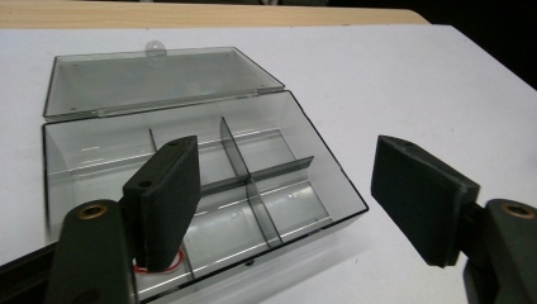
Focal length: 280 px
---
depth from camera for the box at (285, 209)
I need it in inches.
That's 8.7 inches.

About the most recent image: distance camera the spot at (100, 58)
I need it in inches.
10.7 inches from the camera.

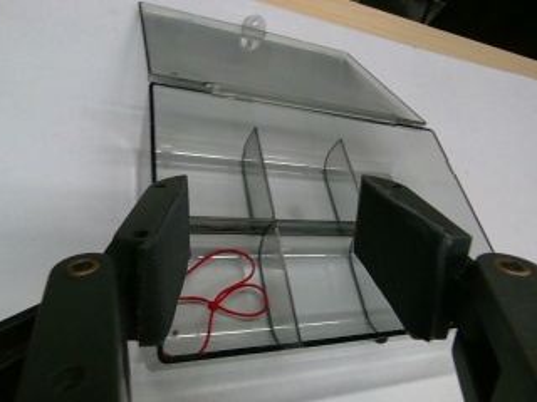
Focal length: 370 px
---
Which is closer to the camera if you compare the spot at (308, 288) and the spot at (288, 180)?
The spot at (308, 288), it seems.

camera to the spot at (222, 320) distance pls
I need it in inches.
It's roughly 6.7 inches from the lens.

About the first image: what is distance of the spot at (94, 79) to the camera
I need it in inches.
Depth: 9.5 inches.

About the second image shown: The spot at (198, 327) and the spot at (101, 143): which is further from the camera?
The farther one is the spot at (101, 143).

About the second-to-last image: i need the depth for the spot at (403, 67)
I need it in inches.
16.1 inches or so.

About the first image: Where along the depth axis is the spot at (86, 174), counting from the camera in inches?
Close to 7.9 inches.

